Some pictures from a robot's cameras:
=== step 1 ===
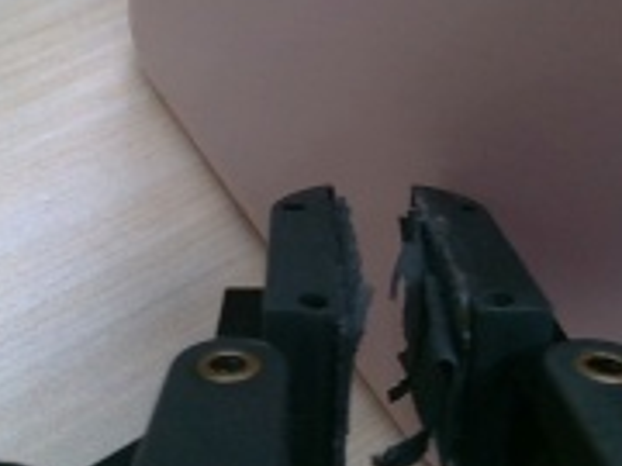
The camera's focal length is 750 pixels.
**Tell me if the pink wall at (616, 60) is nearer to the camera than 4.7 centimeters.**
nope

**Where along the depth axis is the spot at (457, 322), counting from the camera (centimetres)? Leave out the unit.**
7.9

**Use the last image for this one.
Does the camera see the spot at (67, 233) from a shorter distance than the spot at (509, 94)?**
nope

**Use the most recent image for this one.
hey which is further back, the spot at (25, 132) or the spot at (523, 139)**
spot at (25, 132)

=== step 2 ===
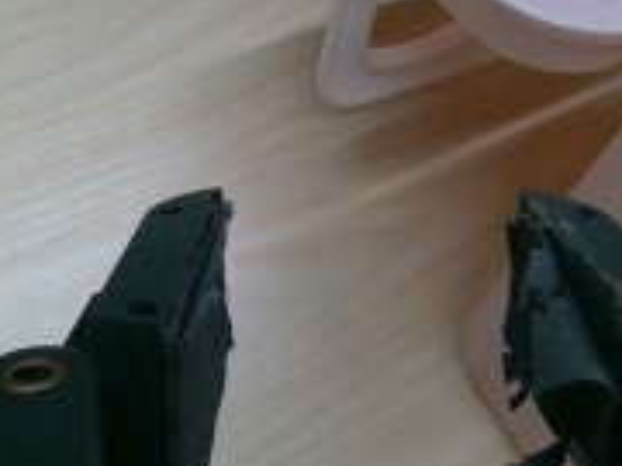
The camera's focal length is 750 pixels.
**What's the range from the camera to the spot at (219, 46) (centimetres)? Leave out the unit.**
29.4

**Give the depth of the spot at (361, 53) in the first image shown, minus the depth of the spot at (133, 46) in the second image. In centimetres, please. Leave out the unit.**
-19.2

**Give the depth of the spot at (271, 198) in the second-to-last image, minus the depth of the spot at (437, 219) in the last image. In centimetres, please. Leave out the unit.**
-11.4

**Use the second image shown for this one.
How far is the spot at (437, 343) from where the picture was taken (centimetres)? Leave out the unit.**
24.9

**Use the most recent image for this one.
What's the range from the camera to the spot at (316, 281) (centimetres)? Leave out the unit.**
25.2

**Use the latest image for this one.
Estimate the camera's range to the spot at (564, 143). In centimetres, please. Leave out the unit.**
30.2

